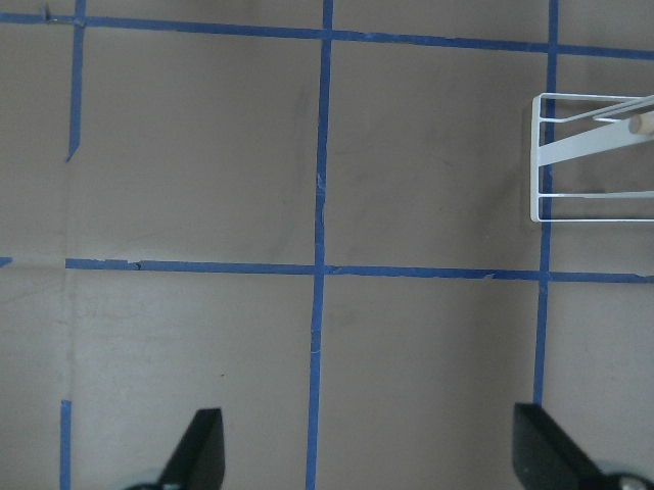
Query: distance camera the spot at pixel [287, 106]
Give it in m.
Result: 0.476 m
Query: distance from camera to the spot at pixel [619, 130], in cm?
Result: 35.7 cm
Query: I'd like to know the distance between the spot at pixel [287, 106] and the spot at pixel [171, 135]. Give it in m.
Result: 0.119 m
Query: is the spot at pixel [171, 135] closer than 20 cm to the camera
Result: no
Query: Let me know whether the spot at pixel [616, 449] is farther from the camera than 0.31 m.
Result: yes
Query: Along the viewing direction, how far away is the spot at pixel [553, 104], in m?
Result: 0.494 m
